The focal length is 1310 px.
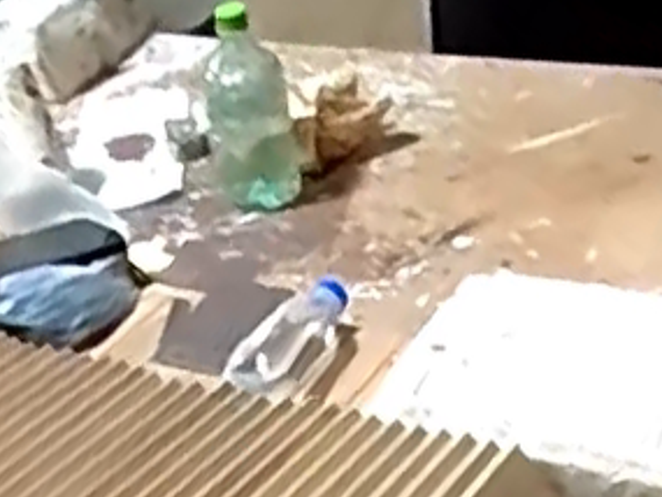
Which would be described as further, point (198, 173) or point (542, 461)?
point (198, 173)

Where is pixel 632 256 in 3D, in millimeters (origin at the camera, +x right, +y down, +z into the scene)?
(275, 8, 1194)

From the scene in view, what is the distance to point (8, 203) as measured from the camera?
4.234ft

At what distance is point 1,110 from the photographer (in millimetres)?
1318

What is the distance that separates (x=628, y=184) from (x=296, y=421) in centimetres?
53.3

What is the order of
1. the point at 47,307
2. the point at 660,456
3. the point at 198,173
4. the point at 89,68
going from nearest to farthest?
the point at 660,456
the point at 47,307
the point at 198,173
the point at 89,68

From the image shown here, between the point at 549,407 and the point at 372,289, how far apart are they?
14.62 inches

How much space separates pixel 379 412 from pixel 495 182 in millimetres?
528

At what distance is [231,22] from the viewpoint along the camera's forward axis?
128.7 cm

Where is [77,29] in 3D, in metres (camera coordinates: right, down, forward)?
(-0.313, -0.271, 1.618)

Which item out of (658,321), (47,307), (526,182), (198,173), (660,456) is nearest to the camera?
(660,456)

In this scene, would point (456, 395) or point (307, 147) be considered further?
point (307, 147)

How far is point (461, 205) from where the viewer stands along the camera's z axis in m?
1.306

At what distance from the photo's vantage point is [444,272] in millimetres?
1192

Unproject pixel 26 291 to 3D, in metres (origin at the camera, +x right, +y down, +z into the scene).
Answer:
(-0.254, 0.036, 1.087)

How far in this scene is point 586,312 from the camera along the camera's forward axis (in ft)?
3.096

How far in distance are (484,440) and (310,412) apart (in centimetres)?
11.8

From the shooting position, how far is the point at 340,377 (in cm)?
103.5

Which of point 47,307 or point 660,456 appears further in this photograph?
point 47,307

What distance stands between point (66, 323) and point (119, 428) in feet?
0.653

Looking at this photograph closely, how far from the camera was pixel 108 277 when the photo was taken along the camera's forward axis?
1151mm

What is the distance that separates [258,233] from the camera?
1.338 meters

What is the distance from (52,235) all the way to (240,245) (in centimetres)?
20.3
